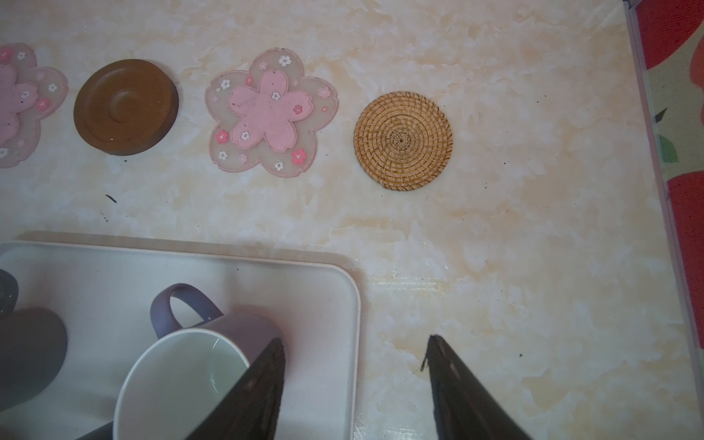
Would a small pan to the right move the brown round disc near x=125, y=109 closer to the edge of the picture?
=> Yes
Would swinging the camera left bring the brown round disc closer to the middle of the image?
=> Yes
